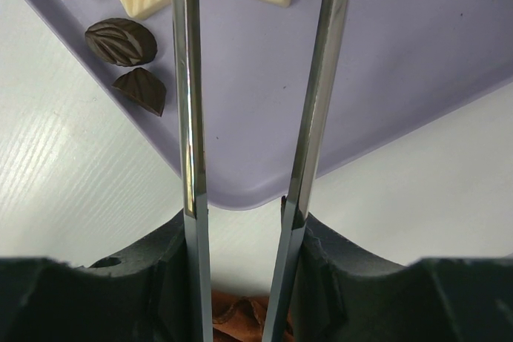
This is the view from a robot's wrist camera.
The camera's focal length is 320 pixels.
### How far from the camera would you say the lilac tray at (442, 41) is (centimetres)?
Approximately 15.8 cm.

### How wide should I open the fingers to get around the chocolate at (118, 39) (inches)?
Looks like 0.9 in.

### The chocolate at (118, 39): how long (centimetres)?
3.6 cm or so.

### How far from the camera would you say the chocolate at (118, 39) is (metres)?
Approximately 0.165 m.

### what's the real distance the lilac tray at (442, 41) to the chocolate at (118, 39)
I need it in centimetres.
That's roughly 16.3 cm.

